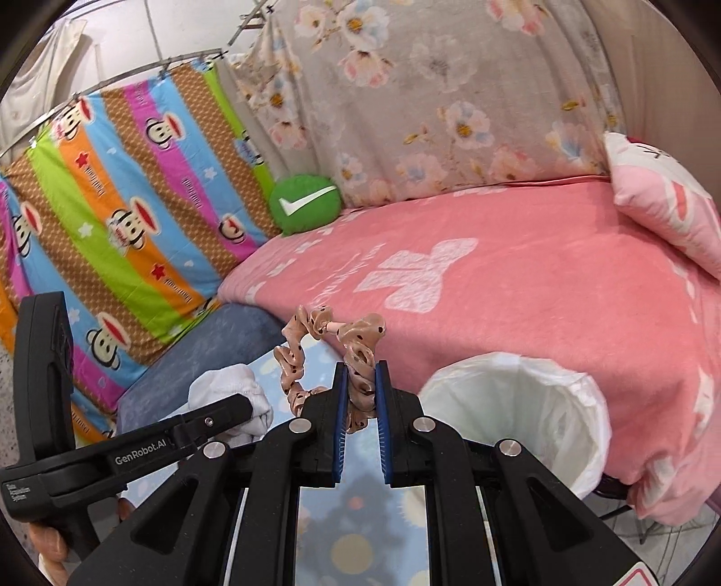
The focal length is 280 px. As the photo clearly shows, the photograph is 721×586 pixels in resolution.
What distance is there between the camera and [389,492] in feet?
0.917

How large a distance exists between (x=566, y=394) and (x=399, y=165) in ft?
3.243

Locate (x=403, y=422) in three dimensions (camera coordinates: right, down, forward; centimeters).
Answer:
(1.3, 3.7, 8.1)

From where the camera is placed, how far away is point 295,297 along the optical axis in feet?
2.427

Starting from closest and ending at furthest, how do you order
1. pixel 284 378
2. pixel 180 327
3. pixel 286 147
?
pixel 284 378 < pixel 180 327 < pixel 286 147

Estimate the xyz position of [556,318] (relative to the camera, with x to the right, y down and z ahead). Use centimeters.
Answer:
(28.5, 2.3, 33.8)

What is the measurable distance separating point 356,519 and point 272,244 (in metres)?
1.221

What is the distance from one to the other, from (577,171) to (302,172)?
4.019ft

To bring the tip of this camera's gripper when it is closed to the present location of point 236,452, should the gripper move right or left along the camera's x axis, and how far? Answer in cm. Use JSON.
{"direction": "left", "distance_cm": 3.7}

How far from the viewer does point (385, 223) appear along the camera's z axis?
94.6cm

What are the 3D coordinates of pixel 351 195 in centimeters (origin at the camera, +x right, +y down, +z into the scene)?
(-5.2, -50.7, 125.7)

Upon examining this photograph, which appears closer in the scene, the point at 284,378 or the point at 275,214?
the point at 284,378

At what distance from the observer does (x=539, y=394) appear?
328mm

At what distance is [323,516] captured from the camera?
0.276 m

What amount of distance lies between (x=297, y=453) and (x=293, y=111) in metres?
1.335

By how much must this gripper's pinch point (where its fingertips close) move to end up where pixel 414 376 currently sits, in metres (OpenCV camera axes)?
(0.098, 0.104, 0.386)

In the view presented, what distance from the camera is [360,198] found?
124.2 cm

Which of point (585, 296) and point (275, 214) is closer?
point (585, 296)

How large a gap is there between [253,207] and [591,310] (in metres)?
1.351

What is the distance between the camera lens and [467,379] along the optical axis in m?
0.375

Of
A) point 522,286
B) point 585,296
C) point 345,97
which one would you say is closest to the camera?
point 585,296

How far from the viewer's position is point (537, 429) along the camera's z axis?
1.164ft

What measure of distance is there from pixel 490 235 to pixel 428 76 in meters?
0.581

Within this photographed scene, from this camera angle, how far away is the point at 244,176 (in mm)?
1158

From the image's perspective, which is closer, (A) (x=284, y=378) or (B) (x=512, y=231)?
(A) (x=284, y=378)

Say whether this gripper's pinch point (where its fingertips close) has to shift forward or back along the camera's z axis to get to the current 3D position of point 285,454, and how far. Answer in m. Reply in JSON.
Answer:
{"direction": "back", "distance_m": 0.066}

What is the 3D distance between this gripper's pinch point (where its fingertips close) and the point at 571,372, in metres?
0.300
